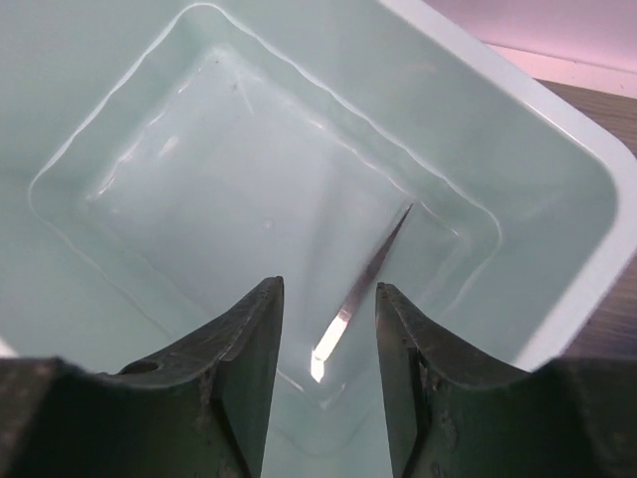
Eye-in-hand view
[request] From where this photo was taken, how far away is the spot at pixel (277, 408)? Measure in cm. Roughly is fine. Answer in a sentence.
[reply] The distance between the lens and the spot at pixel (277, 408) is 30 centimetres.
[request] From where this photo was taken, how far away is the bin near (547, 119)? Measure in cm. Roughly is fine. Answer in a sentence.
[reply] The distance between the lens and the bin near (547, 119) is 16 centimetres.
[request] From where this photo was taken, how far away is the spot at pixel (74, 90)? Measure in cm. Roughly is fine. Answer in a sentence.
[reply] The distance between the lens and the spot at pixel (74, 90) is 26 centimetres.
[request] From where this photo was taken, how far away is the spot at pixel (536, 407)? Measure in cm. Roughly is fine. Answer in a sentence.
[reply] The distance between the lens and the spot at pixel (536, 407) is 4 centimetres.
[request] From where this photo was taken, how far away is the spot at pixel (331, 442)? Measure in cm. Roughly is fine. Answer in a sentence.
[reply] The distance between the lens and the spot at pixel (331, 442) is 29 centimetres.
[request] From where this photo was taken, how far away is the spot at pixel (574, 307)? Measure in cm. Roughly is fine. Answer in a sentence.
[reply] The distance between the lens and the spot at pixel (574, 307) is 15 centimetres.
